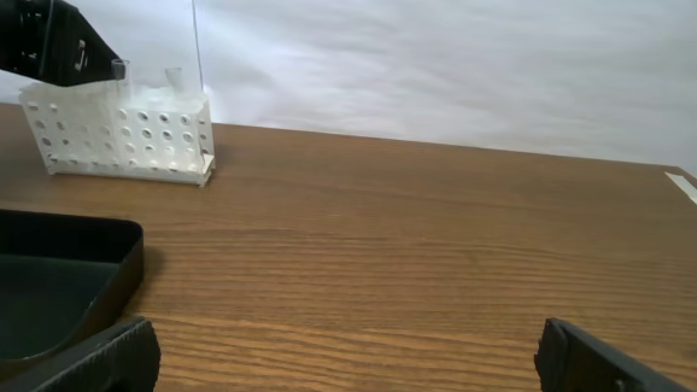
Prompt: If this photo were rotated 90 degrees counterclockwise, would the black tray at (52, 264) end up nearer the top or bottom?
Response: Bottom

Prompt: Which vertical line of a 3x3 composition grid lies closer to the white perforated plastic rack at (113, 130): left or right?
Response: Left

